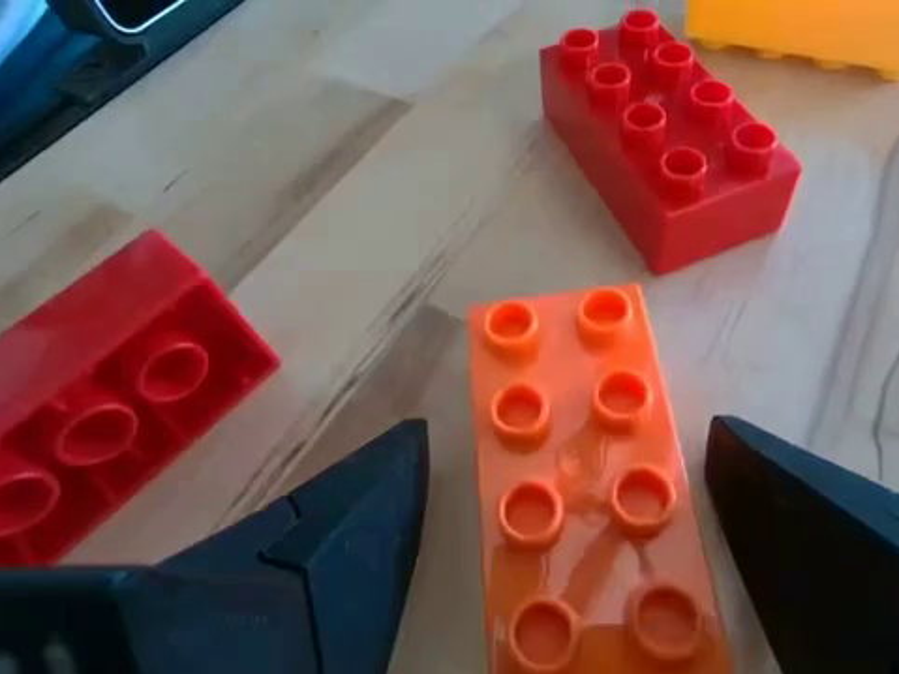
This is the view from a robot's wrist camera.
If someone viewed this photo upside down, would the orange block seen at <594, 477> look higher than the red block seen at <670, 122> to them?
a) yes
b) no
a
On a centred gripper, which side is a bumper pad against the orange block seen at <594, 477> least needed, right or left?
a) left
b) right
a
